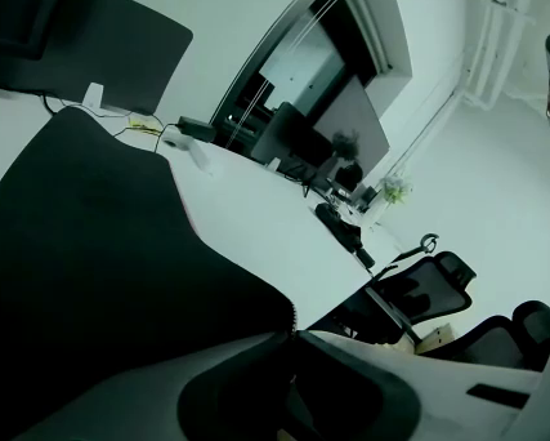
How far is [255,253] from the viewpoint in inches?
11.95

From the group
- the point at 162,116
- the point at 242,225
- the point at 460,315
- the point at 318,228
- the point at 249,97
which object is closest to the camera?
the point at 242,225

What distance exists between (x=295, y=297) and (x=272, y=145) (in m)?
0.65

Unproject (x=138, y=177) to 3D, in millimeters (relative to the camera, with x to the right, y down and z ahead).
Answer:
(-200, -66, 257)

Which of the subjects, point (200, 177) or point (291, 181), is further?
point (291, 181)

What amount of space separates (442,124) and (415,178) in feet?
2.68

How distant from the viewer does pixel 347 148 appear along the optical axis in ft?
2.80

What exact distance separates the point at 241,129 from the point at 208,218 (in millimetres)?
836

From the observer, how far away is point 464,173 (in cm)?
181.3

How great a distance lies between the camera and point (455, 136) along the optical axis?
1861 millimetres

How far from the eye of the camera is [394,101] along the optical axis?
1141 millimetres

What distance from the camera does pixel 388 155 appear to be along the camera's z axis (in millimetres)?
1757

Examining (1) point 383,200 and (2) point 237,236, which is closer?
(2) point 237,236

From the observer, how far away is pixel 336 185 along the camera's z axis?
1.04 metres

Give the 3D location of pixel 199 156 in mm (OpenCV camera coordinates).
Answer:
(-178, -151, 440)

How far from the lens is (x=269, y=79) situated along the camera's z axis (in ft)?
2.97

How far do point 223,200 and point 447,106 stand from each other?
2913 millimetres

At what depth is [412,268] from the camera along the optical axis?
1.30 metres

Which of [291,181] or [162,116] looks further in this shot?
[291,181]

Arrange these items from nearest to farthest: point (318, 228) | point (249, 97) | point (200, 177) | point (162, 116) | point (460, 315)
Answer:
point (200, 177) < point (318, 228) < point (162, 116) < point (249, 97) < point (460, 315)

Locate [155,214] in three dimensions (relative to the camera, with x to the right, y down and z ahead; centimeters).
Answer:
(-14.7, -0.9, 22.2)

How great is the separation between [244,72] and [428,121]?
7.434 ft

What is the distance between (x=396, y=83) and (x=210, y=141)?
4.676 ft
